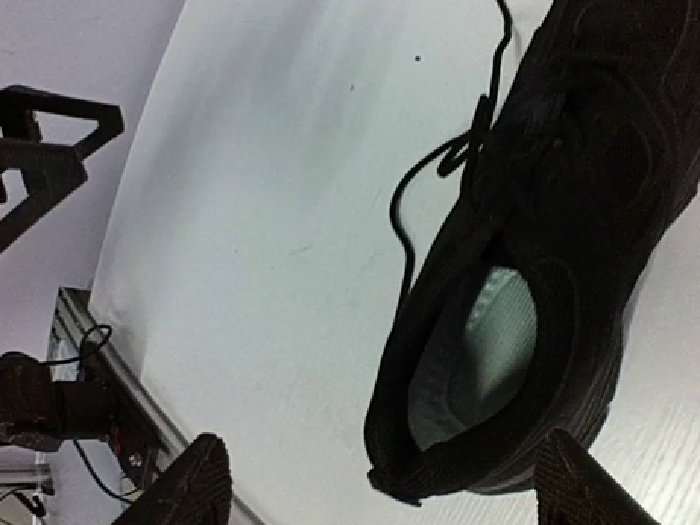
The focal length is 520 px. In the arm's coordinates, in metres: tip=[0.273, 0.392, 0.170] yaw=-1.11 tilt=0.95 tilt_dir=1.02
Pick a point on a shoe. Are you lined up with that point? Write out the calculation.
Shoe: pixel (501, 355)
Going straight down, the gripper lands at: (549, 404)
Offset right in the picture ≈ -0.018 m
Offset up in the picture ≈ 0.018 m
Picture right, in the arm's axes = (cos(yaw), sin(yaw)) = (cos(-1.11), sin(-1.11)) = (0.445, -0.896)
Picture up, in the arm's axes = (-sin(yaw), cos(yaw)) = (0.896, 0.445)
Move = offset right · picture right + offset up · picture up = -0.018 · (0.445, -0.896) + 0.018 · (0.896, 0.445) = (0.008, 0.024) m
Goal = tip + move = (0.273, 0.392) + (0.008, 0.024) = (0.281, 0.416) m
Length of the move = √(0.008² + 0.024²) = 0.025 m
Lined up (within 0.02 m)? 0.025 ≥ 0.02, so no
